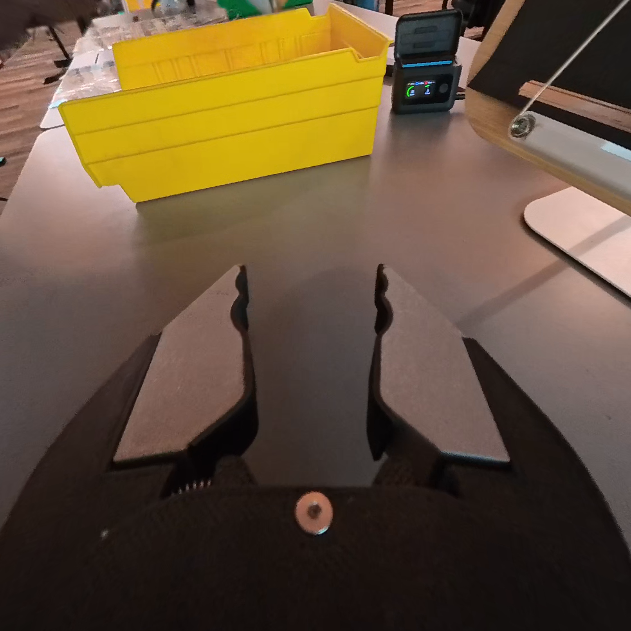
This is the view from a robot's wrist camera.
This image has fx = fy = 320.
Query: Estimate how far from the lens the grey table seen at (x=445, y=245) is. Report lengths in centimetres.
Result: About 24.7 cm.
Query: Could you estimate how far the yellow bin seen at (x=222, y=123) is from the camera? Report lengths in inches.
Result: Somewhere near 10.9 in.
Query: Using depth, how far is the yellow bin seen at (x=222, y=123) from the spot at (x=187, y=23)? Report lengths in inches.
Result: 40.2 in or so.
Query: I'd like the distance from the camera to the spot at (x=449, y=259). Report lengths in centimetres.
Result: Somewhere near 23.8 cm.
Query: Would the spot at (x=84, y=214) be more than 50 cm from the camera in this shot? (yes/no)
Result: No
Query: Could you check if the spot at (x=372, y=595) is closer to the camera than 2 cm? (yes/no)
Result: No
